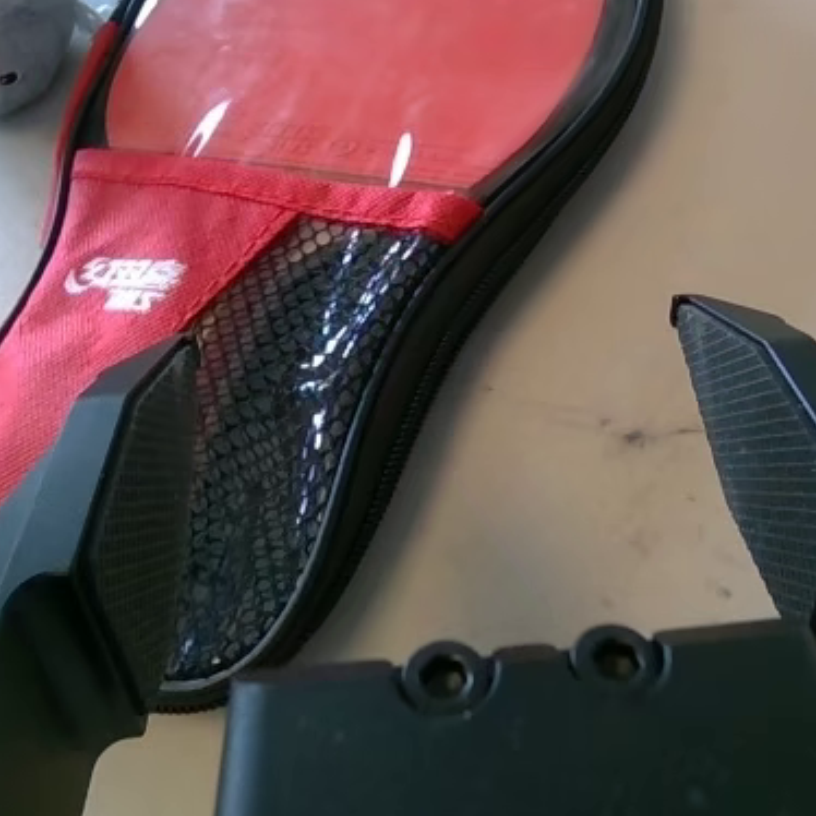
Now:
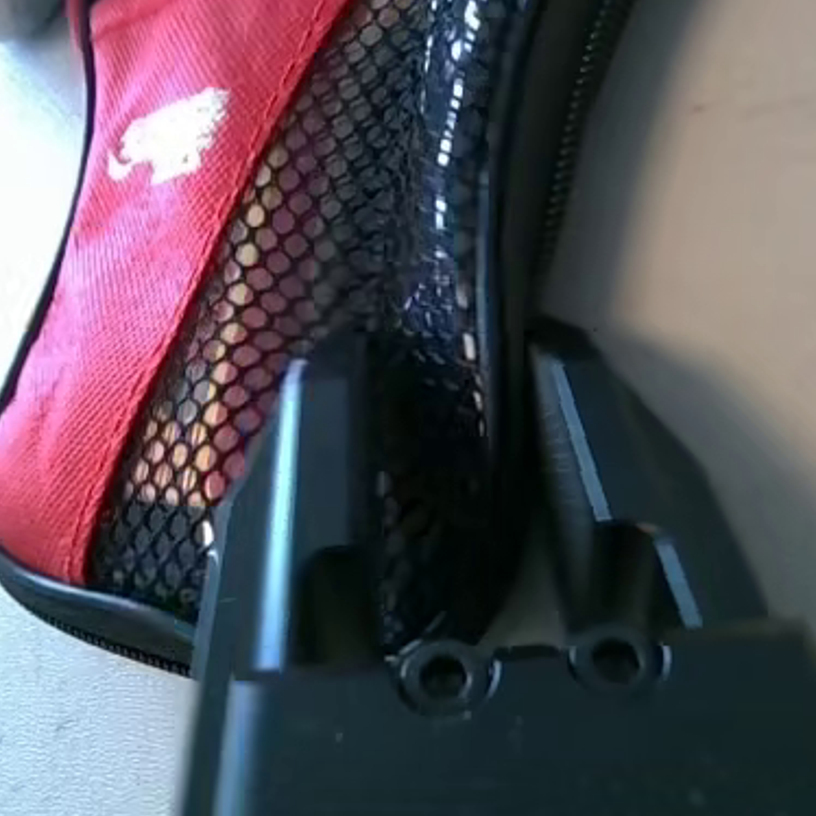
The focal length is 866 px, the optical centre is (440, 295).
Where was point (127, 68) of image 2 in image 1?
[103, 215]
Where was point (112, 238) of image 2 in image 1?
[54, 336]
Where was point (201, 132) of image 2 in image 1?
[157, 287]
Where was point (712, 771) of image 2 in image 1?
on the gripper
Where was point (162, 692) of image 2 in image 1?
out of view
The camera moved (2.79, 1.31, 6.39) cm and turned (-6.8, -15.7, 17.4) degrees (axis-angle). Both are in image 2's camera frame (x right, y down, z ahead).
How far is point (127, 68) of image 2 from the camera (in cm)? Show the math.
In image 1: (103, 215)
Lens distortion: small
Without the rotation = (103, 215) rotated by (6.8, 15.7, -17.4) degrees = (327, 184)
Shift in x = 327 − 127 = 200 px
Pixels from centre = 327 − 440 = -113 px
Depth = (focal length × move right − pixels from centre × move ahead) ÷ shift = (866 × 2.79 − (-113) × 6.39) ÷ 200 = (2416.14 − (-722.07)) ÷ 200 = 3138.21 ÷ 200 = 15.7 cm
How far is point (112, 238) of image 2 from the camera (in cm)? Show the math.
In image 1: (54, 336)
Lens distortion: small
Without the rotation = (54, 336) rotated by (6.8, 15.7, -17.4) degrees = (323, 305)
Shift in x = 323 − 112 = 211 px
Pixels from centre = 323 − 440 = -117 px
Depth = (focal length × move right − pixels from centre × move ahead) ÷ shift = (866 × 2.79 − (-117) × 6.39) ÷ 211 = (2416.14 − (-747.63)) ÷ 211 = 3163.77 ÷ 211 = 15.0 cm
